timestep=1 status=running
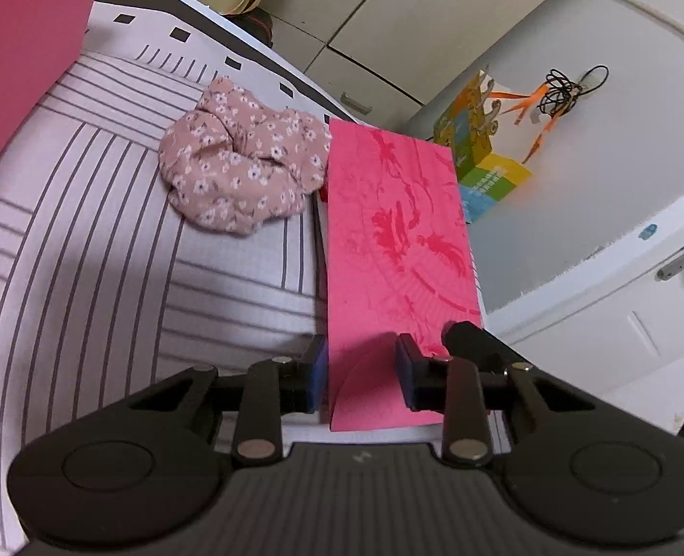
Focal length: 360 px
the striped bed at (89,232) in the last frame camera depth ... 5.1 inches
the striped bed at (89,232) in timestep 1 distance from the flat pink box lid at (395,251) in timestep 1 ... 5.9 inches
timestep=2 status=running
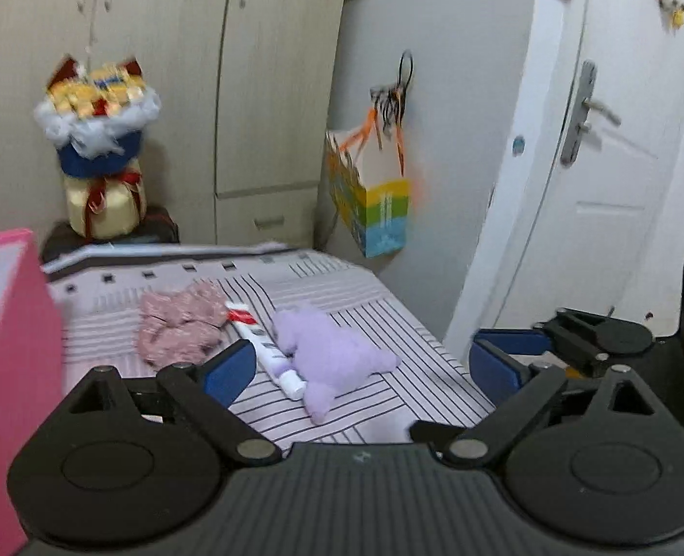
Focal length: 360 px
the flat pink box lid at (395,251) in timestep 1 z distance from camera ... 7.3 inches
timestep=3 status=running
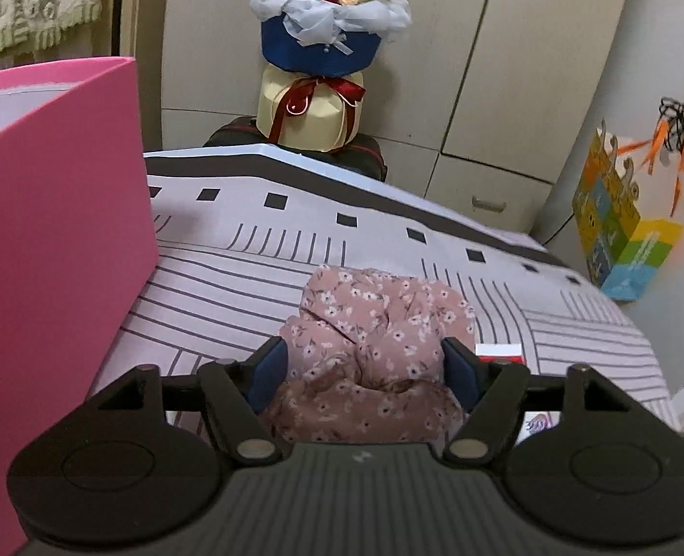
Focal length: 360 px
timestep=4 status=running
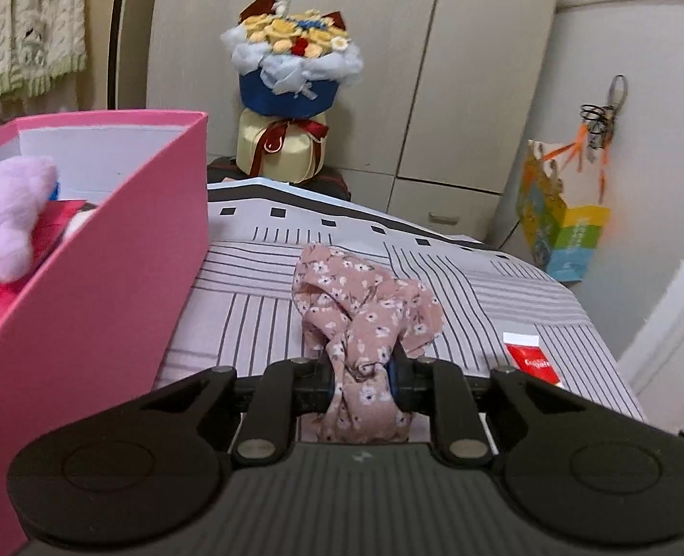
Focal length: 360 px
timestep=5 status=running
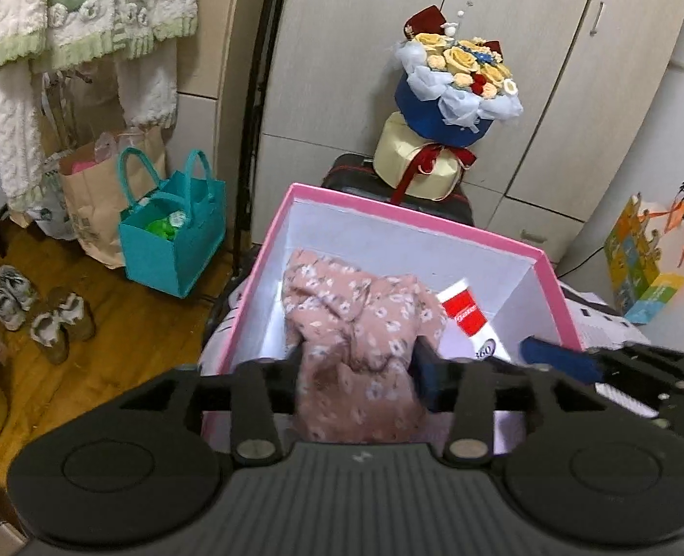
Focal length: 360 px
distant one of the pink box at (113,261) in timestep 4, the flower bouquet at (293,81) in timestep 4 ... the flower bouquet
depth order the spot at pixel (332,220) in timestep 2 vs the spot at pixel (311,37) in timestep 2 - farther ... the spot at pixel (332,220) in timestep 2
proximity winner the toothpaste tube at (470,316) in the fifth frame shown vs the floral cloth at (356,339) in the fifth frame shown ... the floral cloth
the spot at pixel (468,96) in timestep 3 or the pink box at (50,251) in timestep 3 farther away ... the spot at pixel (468,96) in timestep 3
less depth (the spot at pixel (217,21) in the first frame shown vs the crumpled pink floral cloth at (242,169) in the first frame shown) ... the crumpled pink floral cloth at (242,169) in the first frame shown
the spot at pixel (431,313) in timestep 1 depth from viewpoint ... 7.1 inches
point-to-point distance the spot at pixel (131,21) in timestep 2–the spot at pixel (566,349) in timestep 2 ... 40.2 inches
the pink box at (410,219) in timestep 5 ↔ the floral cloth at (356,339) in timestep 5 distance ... 5.8 inches
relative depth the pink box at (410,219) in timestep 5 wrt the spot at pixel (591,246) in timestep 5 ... -28.9 inches
